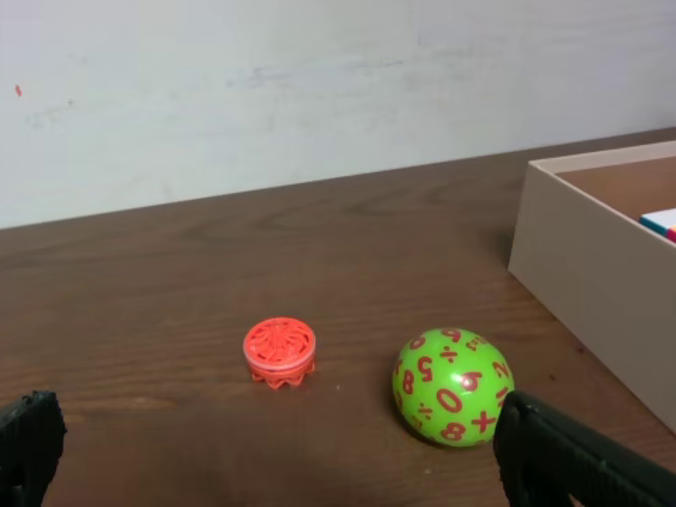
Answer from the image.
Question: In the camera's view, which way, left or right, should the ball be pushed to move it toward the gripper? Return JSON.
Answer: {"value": "left"}

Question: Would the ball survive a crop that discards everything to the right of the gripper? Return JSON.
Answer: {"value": "no"}

